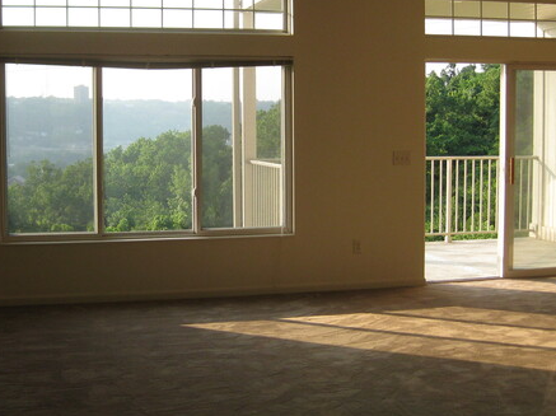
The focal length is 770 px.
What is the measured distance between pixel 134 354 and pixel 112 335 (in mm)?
479

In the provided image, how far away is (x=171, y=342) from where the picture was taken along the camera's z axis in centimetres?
485

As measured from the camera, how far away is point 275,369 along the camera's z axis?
171 inches

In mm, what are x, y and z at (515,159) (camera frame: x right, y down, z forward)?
(2106, -430, 6869)

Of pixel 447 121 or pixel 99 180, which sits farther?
pixel 447 121

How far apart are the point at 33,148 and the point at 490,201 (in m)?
5.15

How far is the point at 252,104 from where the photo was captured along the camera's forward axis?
6.31m

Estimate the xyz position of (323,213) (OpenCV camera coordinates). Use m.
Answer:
(0.38, 0.04, 6.37)

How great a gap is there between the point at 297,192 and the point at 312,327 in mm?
1387

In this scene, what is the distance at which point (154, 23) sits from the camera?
6.01 meters

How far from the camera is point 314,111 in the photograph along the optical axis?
6.30m

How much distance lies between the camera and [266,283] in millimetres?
6308

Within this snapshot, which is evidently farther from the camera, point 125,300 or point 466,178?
point 466,178

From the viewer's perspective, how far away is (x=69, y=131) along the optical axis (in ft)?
19.7

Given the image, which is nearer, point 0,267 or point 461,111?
point 0,267

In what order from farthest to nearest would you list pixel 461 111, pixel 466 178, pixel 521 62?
pixel 461 111
pixel 466 178
pixel 521 62

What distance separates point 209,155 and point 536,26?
126 inches

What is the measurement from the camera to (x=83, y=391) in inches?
156

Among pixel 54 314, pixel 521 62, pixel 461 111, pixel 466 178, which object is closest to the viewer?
pixel 54 314

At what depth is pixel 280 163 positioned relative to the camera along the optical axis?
6.40 meters

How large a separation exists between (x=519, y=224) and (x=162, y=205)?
10.5 feet

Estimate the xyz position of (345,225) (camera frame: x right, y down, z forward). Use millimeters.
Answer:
(560, 147, 6431)

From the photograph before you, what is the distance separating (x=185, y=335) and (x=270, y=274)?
1.41m
